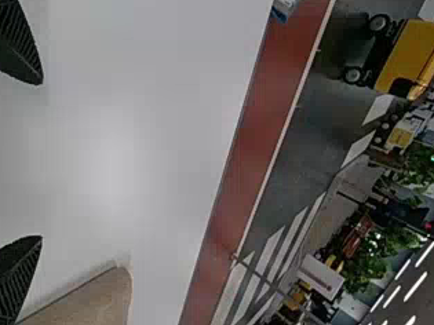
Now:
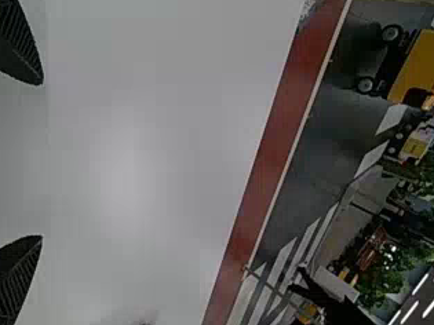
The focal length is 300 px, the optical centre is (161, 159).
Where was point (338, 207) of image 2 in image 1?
[325, 196]
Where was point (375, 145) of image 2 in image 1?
[362, 135]
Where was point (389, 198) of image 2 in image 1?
[375, 188]
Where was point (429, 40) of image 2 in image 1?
[415, 30]
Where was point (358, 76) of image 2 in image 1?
[346, 66]
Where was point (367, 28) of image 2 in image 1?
[355, 17]
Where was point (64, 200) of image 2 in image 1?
[13, 185]
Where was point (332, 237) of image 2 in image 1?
[320, 225]
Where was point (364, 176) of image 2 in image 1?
[351, 166]
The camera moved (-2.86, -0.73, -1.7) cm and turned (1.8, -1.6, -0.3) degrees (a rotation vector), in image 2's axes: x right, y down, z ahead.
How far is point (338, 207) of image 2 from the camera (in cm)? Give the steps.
In image 1: (325, 196)
Lens distortion: small
With the camera's turn undone = (325, 196) rotated by (-1.8, 1.6, 0.3) degrees = (337, 207)
Parallax in x = 337 - 338 = -1 px, too small to triangulate
Estimated depth ≈ 557.3 cm
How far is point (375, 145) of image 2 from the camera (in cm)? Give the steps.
In image 1: (362, 135)
Lens distortion: small
With the camera's turn undone = (362, 135) rotated by (-1.8, 1.6, 0.3) degrees = (374, 145)
Parallax in x = 374 - 375 = -1 px, too small to triangulate
Estimated depth ≈ 552.8 cm
